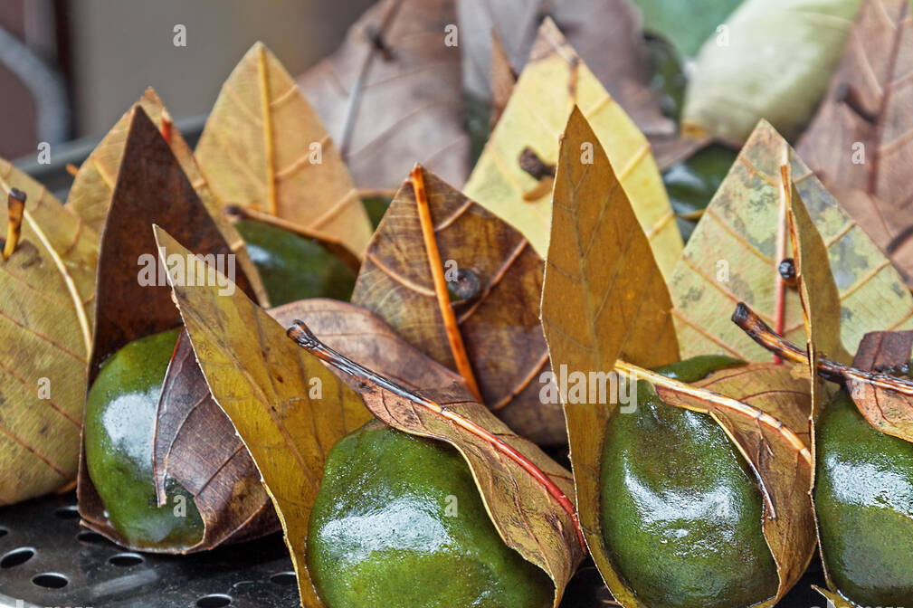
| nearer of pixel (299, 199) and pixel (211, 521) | pixel (211, 521) |
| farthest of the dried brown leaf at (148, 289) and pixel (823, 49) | pixel (823, 49) |
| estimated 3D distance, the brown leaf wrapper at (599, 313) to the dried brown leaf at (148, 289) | 129 millimeters |
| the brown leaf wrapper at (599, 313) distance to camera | 470 millimeters |
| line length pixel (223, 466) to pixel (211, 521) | 15 millimeters |
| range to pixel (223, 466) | 481 millimeters |
